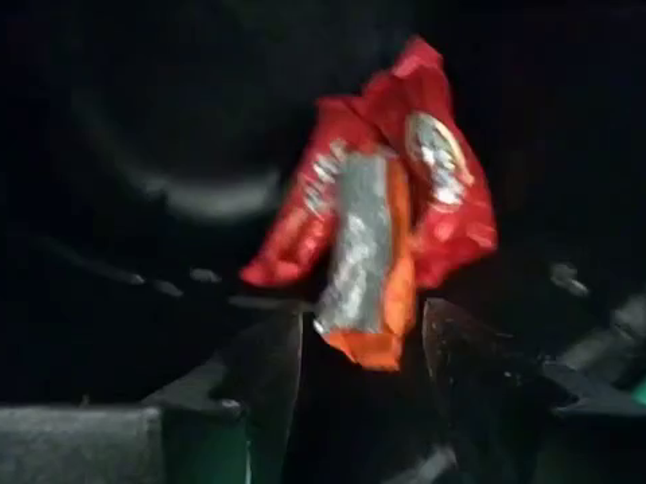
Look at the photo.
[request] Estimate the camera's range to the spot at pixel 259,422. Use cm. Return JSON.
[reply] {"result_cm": 6.4}
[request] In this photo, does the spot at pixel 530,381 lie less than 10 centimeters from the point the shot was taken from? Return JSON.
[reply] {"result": true}
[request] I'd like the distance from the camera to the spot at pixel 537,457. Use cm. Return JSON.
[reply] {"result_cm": 6.0}
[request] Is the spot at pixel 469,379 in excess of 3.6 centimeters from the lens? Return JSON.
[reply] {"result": true}
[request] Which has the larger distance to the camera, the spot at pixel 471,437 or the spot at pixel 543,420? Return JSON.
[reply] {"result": "spot at pixel 471,437"}
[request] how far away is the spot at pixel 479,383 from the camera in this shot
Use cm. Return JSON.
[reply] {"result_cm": 7.6}
